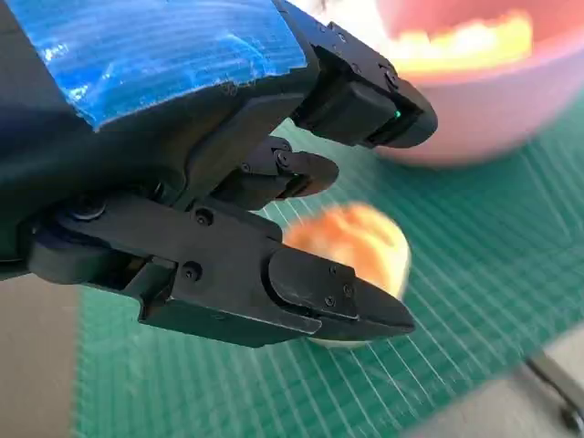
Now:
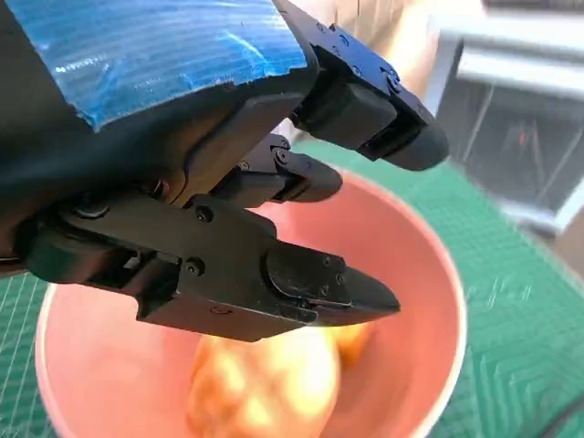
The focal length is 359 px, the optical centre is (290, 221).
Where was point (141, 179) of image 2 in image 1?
on the gripper
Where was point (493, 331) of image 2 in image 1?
out of view
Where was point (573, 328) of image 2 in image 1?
out of view
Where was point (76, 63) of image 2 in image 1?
moved
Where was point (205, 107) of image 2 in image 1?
on the gripper
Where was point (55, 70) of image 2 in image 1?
moved
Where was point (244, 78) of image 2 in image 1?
moved
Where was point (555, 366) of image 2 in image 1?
out of view
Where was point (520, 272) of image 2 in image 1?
out of view
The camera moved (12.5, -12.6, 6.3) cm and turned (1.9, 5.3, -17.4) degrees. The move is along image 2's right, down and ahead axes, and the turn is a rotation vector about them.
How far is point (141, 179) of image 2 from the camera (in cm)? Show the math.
Same point in image 1: it moves with the camera, so can't triangulate
Depth by eye ≈ 6.7 cm
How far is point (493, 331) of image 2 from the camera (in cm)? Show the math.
Same point in image 1: out of view, so can't triangulate
Depth by eye ≈ 26.2 cm
